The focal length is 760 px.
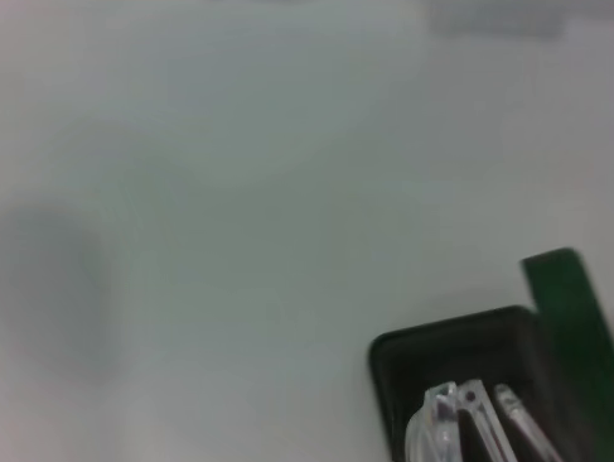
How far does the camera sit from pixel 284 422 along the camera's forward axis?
0.954 feet

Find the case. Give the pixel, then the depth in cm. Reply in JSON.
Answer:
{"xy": [441, 345], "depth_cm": 28.6}

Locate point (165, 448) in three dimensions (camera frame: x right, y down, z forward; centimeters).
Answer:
(-5.4, 8.3, 29.0)

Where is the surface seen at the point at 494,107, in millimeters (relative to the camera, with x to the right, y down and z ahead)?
(81, -53, 337)

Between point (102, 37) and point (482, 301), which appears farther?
point (102, 37)

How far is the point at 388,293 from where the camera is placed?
0.308 meters

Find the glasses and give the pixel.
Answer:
(449, 453)

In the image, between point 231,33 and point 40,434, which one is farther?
point 231,33

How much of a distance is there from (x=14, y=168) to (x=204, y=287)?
106mm

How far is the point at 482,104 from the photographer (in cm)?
33.8

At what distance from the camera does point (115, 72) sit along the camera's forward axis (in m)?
0.356

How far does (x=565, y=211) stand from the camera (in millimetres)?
315

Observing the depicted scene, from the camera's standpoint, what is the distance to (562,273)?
0.225 metres

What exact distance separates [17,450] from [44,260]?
3.08 inches

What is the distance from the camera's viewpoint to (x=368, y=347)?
30.0cm

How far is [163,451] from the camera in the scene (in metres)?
0.289

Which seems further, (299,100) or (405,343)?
(299,100)

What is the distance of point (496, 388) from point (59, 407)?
0.168 meters

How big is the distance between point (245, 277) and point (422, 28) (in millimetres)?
142
